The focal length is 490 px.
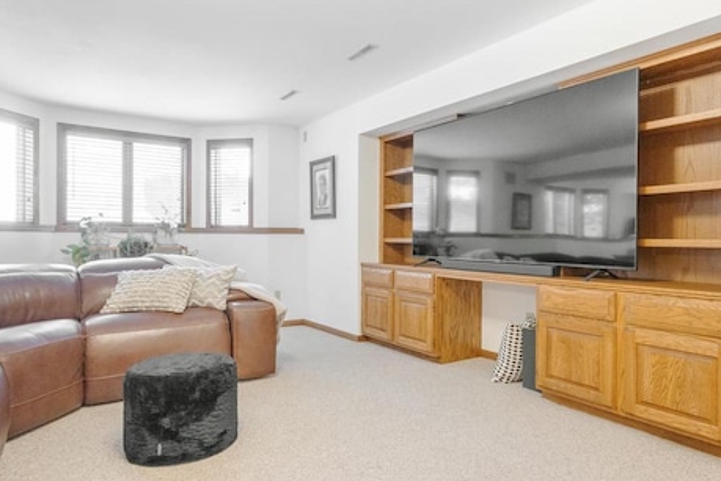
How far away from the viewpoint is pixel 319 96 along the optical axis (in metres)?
4.90

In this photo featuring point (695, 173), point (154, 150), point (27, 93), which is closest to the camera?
point (695, 173)

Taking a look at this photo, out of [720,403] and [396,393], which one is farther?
[396,393]

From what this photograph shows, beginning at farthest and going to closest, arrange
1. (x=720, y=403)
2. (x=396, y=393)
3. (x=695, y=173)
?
1. (x=396, y=393)
2. (x=695, y=173)
3. (x=720, y=403)

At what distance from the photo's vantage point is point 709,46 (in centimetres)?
245

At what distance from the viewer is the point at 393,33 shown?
3.33 metres

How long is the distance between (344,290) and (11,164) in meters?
3.58

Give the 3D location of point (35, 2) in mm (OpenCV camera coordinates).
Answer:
(-1903, -1400, 2985)

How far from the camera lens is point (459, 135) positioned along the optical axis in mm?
3908

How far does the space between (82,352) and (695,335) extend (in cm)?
342

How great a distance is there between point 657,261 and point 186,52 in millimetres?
3576

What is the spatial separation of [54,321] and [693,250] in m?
3.95

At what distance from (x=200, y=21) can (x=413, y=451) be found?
2859mm

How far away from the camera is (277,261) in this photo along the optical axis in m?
6.09

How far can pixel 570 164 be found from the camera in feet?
9.73

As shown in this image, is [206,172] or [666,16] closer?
[666,16]

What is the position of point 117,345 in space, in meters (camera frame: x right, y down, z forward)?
(-1.53, 0.66, 3.21)

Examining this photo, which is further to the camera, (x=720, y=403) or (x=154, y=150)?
(x=154, y=150)

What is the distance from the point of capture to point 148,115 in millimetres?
5841

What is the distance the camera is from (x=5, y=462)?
7.74 feet

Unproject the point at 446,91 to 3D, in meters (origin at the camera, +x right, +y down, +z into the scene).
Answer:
(0.70, -1.19, 3.89)

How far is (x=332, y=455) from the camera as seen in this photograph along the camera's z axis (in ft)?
7.76

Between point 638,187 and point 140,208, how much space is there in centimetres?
537
